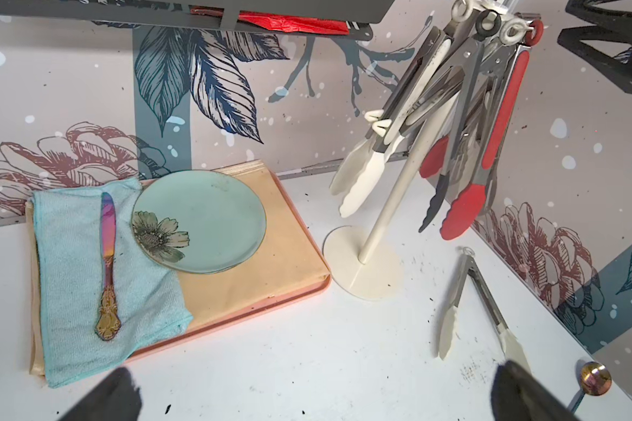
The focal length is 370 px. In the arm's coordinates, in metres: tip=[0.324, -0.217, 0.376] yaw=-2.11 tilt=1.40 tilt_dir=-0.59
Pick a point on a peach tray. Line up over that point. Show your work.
Peach tray: at (259, 285)
Going straight down, the gripper lands: below the picture
Gap right in the picture: about 0.024 m
Gap up in the picture: about 0.283 m
Picture right, in the arm's axes = (cos(yaw), sin(yaw)) = (cos(-2.11), sin(-2.11)) = (-0.513, -0.858)
Picture up, in the arm's axes = (-sin(yaw), cos(yaw)) = (0.858, -0.513)
Move = gap right * picture right + gap up * picture up = 0.024 * (-0.513, -0.858) + 0.283 * (0.858, -0.513) = (0.231, -0.166) m
New position = tip + move = (0.324, -0.217) + (0.231, -0.166) = (0.555, -0.383) m
Distance to move = sqrt(0.231^2 + (-0.166)^2) = 0.284 m
Lined up before moving (within 0.02 m)? 0.284 >= 0.02, so no
